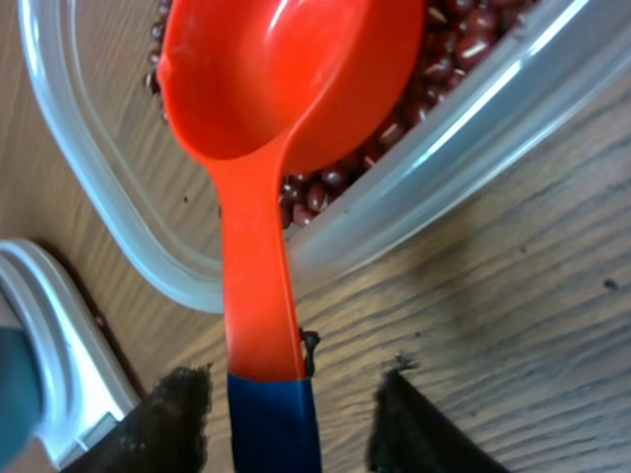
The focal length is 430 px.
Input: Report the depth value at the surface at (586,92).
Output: Its depth is about 110 mm.
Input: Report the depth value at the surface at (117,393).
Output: Its depth is about 260 mm.
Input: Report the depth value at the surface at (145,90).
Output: Its depth is about 208 mm.
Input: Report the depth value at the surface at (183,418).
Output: Its depth is about 71 mm.
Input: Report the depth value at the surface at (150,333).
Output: Its depth is about 253 mm.
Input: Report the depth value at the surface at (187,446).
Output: Its depth is about 76 mm.
